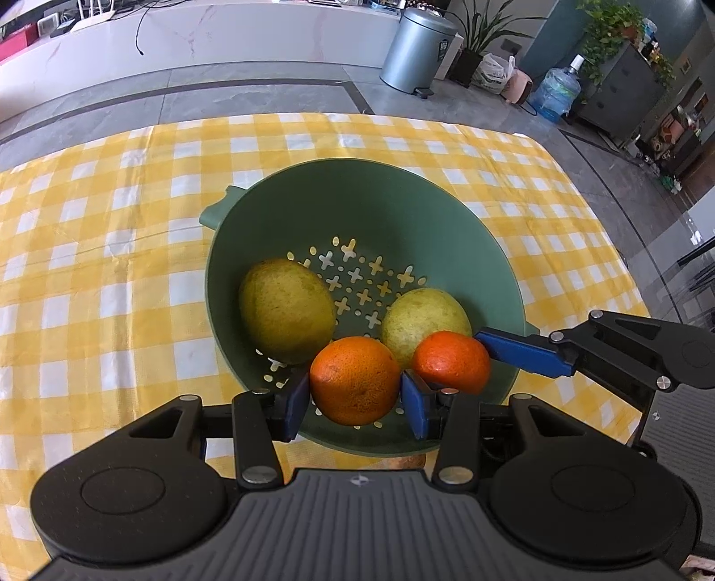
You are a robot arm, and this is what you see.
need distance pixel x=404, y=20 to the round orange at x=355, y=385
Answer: around 157.1 cm
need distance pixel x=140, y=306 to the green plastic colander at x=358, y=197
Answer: around 18.8 cm
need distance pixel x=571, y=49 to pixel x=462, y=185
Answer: around 256.6 cm
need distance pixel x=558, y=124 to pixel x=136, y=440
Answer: around 275.6 cm
